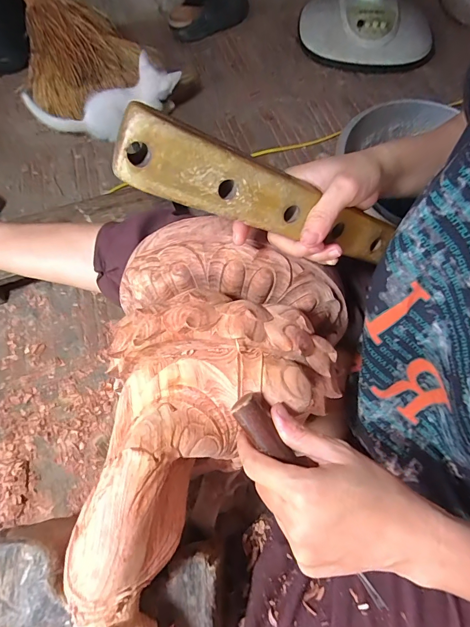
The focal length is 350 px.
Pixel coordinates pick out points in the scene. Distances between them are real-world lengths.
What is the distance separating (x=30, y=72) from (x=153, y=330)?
27.91 inches

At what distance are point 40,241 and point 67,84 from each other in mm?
406

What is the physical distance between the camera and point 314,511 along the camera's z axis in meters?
0.202

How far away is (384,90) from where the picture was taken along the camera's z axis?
827 millimetres

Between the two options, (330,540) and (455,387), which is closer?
(330,540)

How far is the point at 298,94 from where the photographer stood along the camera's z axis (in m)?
0.797

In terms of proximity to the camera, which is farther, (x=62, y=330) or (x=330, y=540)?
(x=62, y=330)

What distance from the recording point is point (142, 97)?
679mm

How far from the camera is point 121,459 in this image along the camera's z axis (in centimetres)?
23.9

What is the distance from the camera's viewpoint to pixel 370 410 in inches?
12.83

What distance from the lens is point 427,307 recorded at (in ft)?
0.936

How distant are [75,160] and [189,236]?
510mm

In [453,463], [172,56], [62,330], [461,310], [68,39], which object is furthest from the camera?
[172,56]

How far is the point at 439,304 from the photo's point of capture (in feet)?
0.911

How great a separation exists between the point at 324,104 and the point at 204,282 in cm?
67.2

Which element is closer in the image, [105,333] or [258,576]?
[258,576]

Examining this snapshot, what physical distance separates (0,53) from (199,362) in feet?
2.846

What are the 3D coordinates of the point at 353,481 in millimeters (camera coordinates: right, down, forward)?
(73, 104, 214)

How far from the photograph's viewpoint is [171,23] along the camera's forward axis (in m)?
0.816

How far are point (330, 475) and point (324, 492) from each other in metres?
0.012

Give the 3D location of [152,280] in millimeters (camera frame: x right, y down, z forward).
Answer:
(-81, -32, 346)

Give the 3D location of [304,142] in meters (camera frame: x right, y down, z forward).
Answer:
(0.143, -0.350, 0.725)

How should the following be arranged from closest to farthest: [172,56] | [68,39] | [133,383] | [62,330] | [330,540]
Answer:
[330,540]
[133,383]
[62,330]
[68,39]
[172,56]
